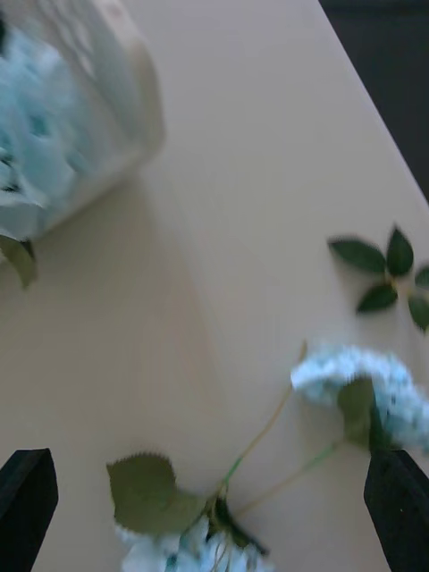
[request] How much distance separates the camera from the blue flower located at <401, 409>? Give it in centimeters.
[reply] around 31.7 centimeters
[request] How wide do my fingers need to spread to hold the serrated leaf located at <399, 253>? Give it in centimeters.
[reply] around 3.0 centimeters
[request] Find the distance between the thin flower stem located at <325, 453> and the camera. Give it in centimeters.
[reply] around 41.9 centimeters
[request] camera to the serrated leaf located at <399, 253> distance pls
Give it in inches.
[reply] around 15.7 inches
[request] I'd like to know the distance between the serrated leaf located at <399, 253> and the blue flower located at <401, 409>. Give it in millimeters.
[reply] around 176 millimeters
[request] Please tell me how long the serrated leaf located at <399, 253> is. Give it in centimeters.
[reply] around 5.1 centimeters
